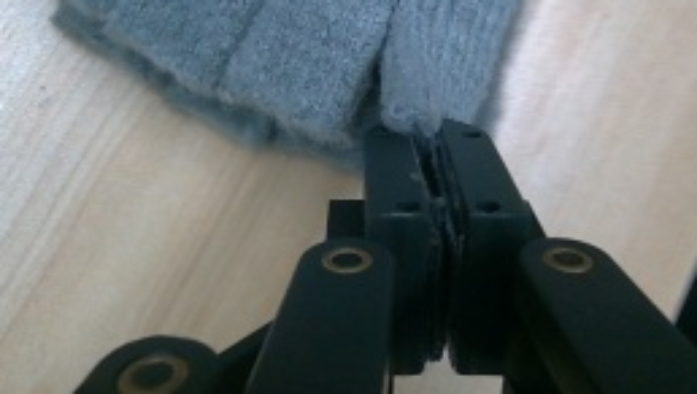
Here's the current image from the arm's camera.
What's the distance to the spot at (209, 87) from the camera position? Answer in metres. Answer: 0.120 m.
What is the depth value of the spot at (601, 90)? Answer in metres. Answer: 0.142 m.
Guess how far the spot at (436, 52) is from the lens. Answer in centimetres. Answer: 11.2 cm.
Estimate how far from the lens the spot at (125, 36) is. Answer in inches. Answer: 4.7 in.
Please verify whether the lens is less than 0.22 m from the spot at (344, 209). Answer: Yes.
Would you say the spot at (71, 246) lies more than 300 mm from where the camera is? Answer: No.
